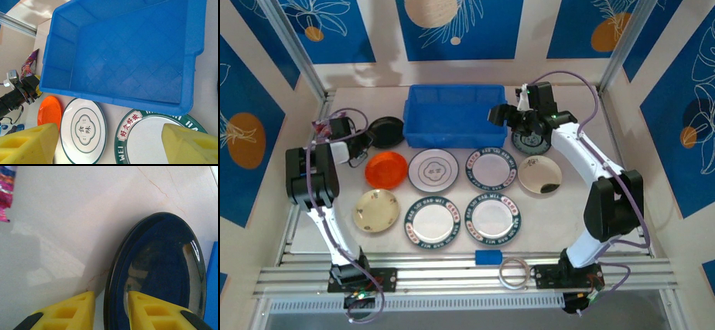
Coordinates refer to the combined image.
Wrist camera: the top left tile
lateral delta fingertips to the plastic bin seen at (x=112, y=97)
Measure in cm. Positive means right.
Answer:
+0.4
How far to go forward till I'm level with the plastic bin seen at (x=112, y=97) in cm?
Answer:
11.4
